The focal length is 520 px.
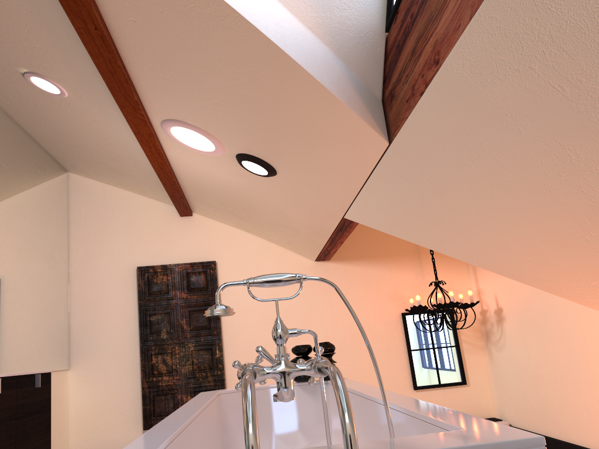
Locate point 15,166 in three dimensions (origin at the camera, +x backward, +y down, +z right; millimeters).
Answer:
(-3441, -524, -1886)

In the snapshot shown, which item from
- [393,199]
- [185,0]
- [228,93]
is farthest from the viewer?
[393,199]

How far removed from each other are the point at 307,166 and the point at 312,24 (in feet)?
2.64

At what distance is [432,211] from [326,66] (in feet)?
2.33

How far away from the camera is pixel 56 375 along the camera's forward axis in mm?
3863

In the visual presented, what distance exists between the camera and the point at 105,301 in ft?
13.9

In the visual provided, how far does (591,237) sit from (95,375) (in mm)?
3772

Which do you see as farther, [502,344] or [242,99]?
[502,344]

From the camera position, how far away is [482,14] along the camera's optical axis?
119cm

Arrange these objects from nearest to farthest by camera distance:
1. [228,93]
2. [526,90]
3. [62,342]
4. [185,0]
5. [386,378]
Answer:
[526,90], [185,0], [228,93], [62,342], [386,378]

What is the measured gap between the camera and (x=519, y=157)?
144 cm

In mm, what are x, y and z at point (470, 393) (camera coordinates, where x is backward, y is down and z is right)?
(-4331, 1242, 1430)

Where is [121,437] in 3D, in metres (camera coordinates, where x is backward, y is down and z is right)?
(-4.05, 1.50, -1.39)

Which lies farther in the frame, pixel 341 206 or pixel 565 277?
pixel 341 206

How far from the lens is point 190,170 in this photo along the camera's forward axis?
3.32m

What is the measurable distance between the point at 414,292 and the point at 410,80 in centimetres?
301

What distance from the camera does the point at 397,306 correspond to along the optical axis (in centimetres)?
443

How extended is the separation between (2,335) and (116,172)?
1.50 m

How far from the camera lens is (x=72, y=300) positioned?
166 inches

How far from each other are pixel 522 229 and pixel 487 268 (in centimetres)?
42

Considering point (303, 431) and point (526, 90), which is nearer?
point (526, 90)

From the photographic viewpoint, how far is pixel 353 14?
72.0 inches

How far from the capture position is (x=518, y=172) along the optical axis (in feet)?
4.88
